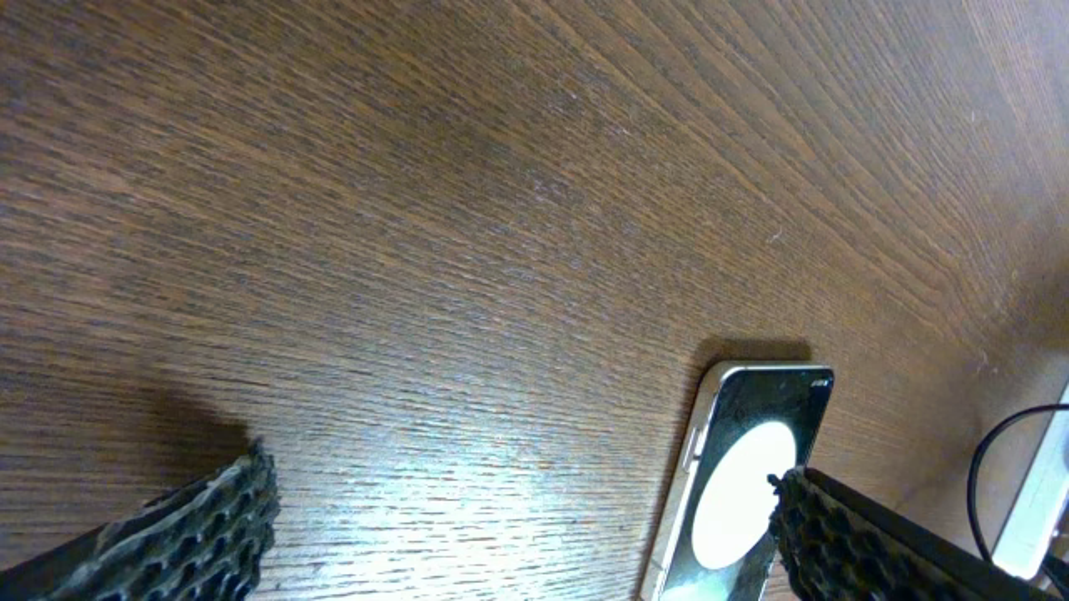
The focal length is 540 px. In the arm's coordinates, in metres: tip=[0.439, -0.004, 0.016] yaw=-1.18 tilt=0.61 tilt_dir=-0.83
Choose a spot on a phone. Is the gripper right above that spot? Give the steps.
Phone: pixel (762, 399)
Spot straight below the gripper: (453, 423)
Error right in the image ≈ 0.107 m
Error up in the image ≈ -0.018 m (measured in the arm's xy plane; from this camera angle, the point appears above the landing spot)
Image right, in the arm's axes = (cos(yaw), sin(yaw)) = (cos(-1.18), sin(-1.18)) = (0.381, -0.925)
Image up, in the arm's axes = (-sin(yaw), cos(yaw)) = (0.925, 0.381)
Move = error right * image right + error up * image up = 0.107 * (0.381, -0.925) + (-0.018) * (0.925, 0.381) = (0.024, -0.106) m
Target = tip + move = (0.439, -0.004) + (0.024, -0.106) = (0.463, -0.110) m
Length of the move = sqrt(0.024^2 + (-0.106)^2) = 0.109 m
Lined up (within 0.02 m)? 0.109 >= 0.02, so no
